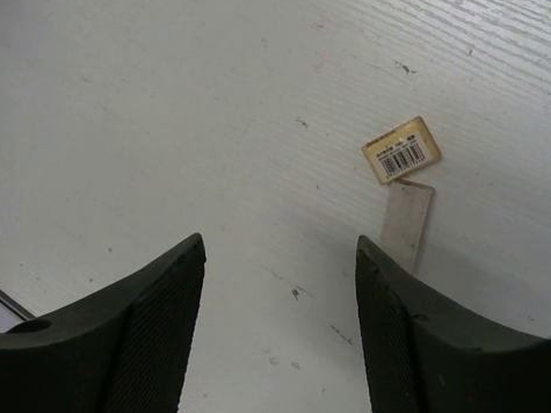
> How far is the bench seen at (159, 84) from me, looking through this camera?
about 287 mm
> What depth would a depth sensor at the camera report for the spot at pixel (129, 63)?
about 294 mm
> How far away does the spot at pixel (492, 164) sit from the point where this was shot?
about 213 mm
> what is distance of the spot at pixel (164, 350) to the camera
about 109 mm
> Give me the range from the camera to the spot at pixel (353, 311).
about 262 mm
